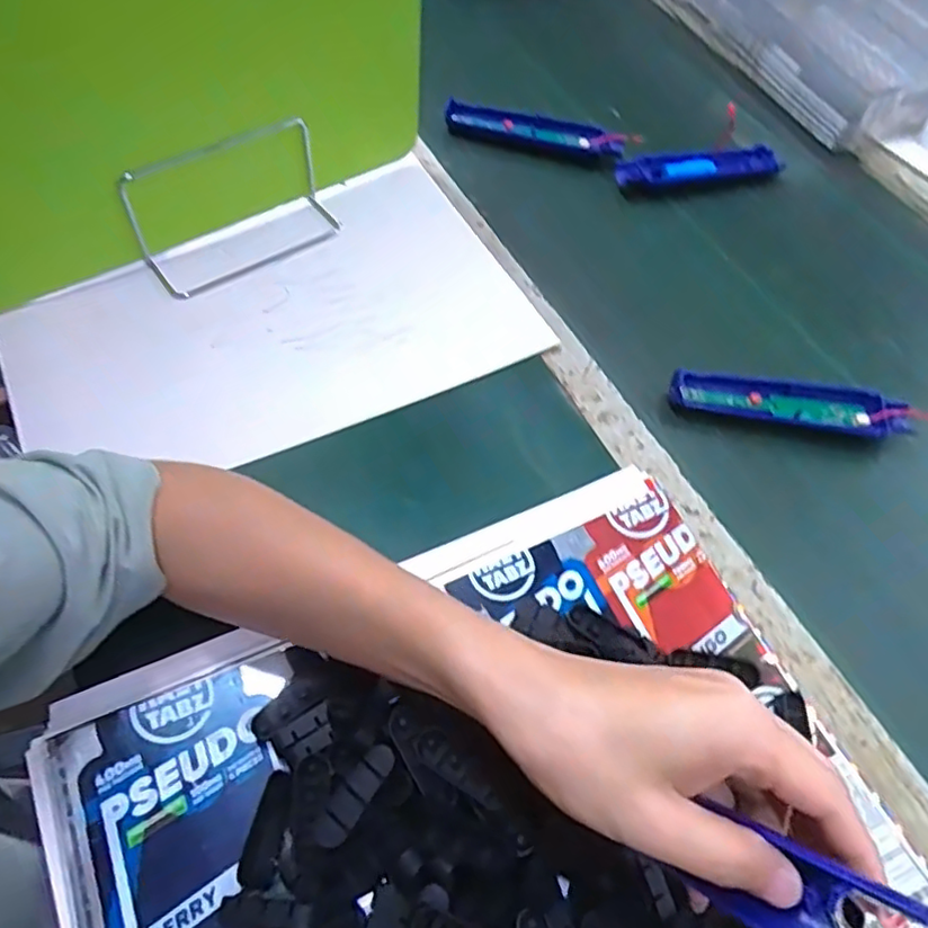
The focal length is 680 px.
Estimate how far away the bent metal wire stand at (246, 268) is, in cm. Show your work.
Endpoints: (133, 235), (315, 173)
Real size ≈ 14.9 cm
Apparent size = √((315 − 133)² + (235 − 173)²) = 192 px
Depth = focal length × real size / apparent size = 680 × 14.9 / 192 = 52.8 cm
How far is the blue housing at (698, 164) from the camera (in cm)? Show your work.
Endpoints: (614, 177), (778, 161)
Real size ≈ 16.0 cm
Apparent size = √((778 − 614)² + (177 − 161)²) = 165 px
Depth = focal length × real size / apparent size = 680 × 16.0 / 165 = 65.9 cm
